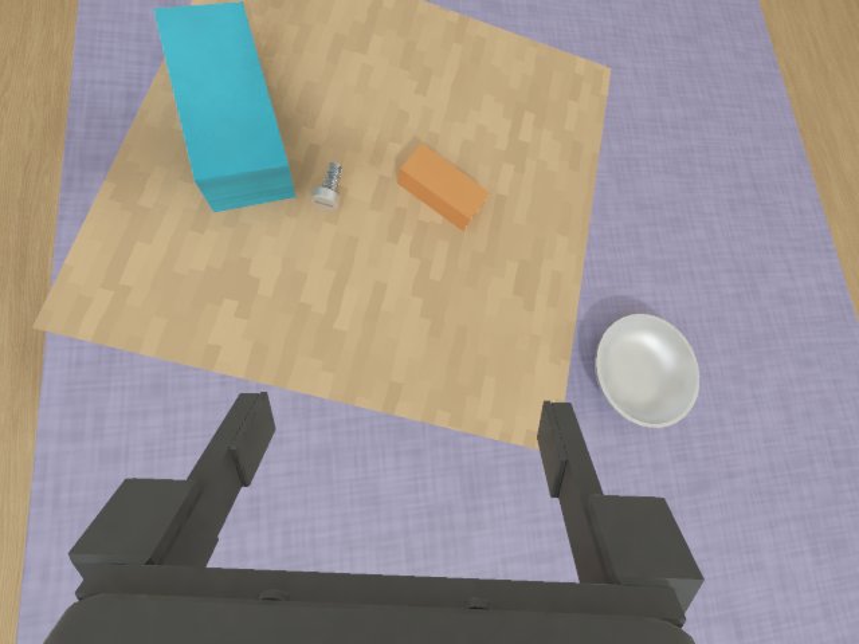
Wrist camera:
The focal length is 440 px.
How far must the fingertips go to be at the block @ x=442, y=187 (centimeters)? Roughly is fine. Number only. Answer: 28
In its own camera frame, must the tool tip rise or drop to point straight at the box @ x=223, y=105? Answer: up
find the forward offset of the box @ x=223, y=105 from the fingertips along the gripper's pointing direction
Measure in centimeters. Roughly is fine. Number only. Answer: 26
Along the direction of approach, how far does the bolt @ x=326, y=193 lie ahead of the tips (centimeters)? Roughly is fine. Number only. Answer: 26
